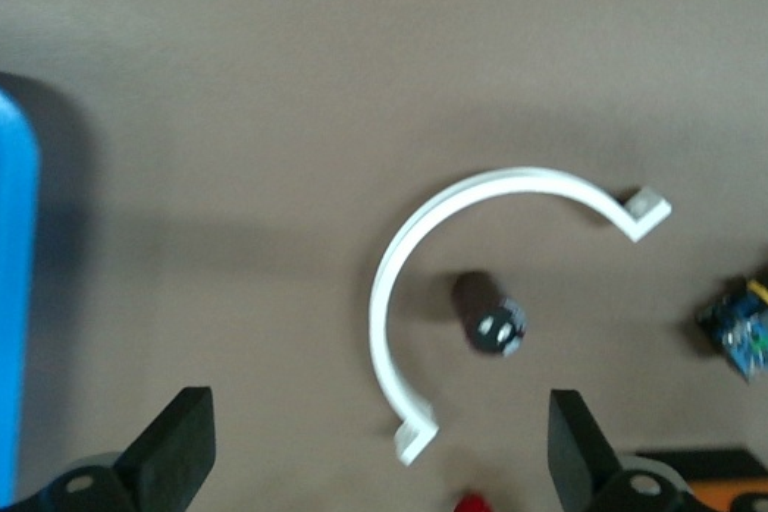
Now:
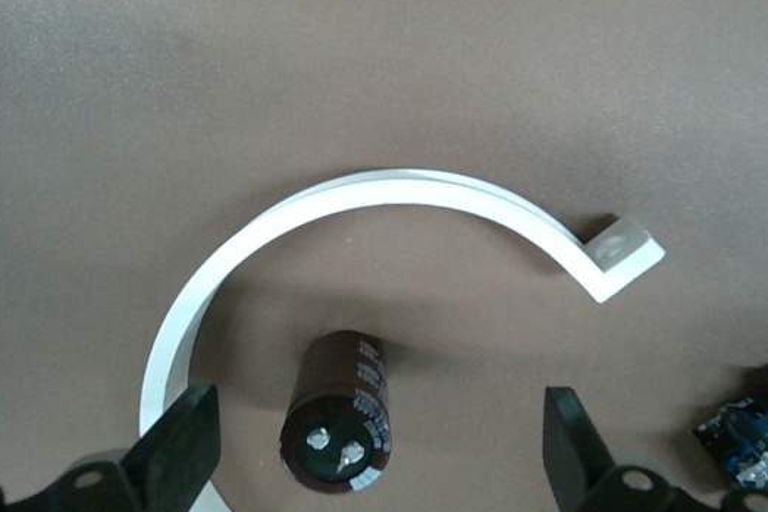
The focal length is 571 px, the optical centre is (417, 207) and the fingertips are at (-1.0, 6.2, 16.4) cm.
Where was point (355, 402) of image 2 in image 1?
[504, 304]
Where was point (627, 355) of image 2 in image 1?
[651, 274]
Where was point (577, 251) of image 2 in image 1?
[619, 211]
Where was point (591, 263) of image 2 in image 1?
[627, 218]
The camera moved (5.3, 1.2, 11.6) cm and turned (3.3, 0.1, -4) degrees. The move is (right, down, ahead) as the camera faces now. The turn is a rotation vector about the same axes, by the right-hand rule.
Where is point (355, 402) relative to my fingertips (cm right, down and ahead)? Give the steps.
Same point in image 1: (504, 304)
Lens distortion: small
Corrected for the turn = (504, 304) rotated by (-3.3, -0.1, 4) degrees = (496, 344)
Parallax in x = 496 - 355 = 141 px
Pixels from centre = 496 - 417 = 79 px
Depth = (focal length · move right - pixels from centre · move ahead) / parallax = (571 · 5.3 - 79 · 11.6) / 141 = (3026.3 - 916.4) / 141 = 2109.9 / 141 = 15.0 cm
Right of the camera = (x - centre x) · depth / focal length = (355 - 417) · 15.0 / 571 = -1.6 cm
Down from the camera = (y - centre y) · depth / focal length = (402 - 207) · 15.0 / 571 = 5.1 cm
Offset = (right, down, depth) - fingertips = (-1.6, 5.1, 15.0) - (-1.0, 6.2, 16.4) = (-0.6, -1.1, -1.4) cm
Would closing now pinch that exact spot? maybe
